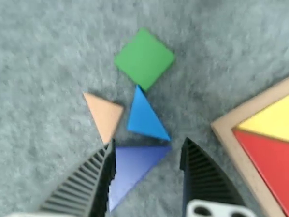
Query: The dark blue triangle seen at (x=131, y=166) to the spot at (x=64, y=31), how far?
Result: 4.4 inches
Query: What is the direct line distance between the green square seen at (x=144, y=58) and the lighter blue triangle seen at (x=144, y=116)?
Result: 1.6 inches
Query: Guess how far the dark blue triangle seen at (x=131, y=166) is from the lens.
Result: 5.7 inches
